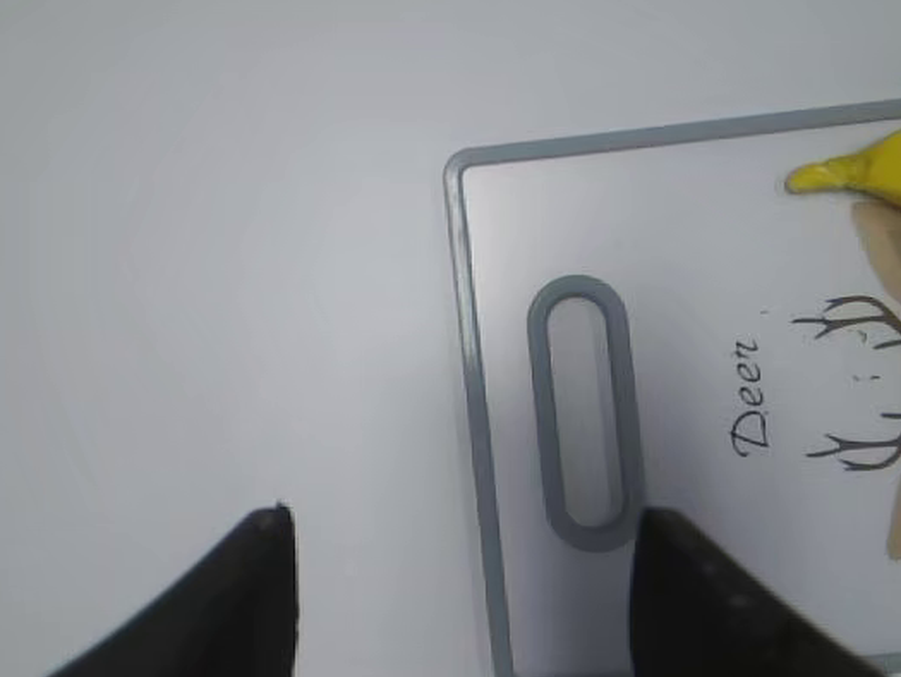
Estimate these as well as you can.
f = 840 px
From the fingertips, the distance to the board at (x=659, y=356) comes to 23.9 centimetres.
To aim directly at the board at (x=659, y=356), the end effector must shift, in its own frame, down.
